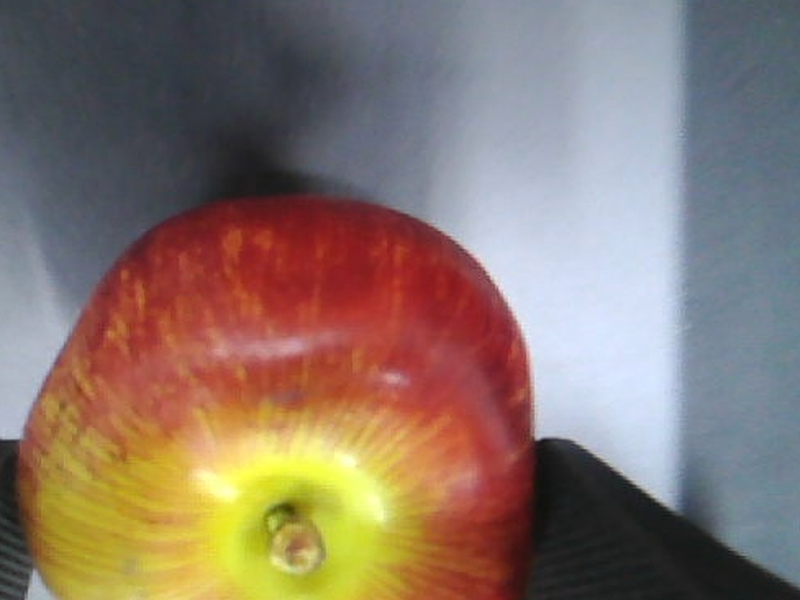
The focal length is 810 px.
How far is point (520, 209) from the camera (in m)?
0.163
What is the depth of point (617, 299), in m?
0.172
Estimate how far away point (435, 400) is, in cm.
10.0
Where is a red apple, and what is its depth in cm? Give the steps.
Pixel: (276, 463)
Edge pixels: (20, 455), (530, 455)
Size in the image = 530 - 20 = 510 px
Physical size ~ 6.7 cm
Depth = focal length * physical size / size in the image = 810 * 6.7 / 510 = 10.6 cm
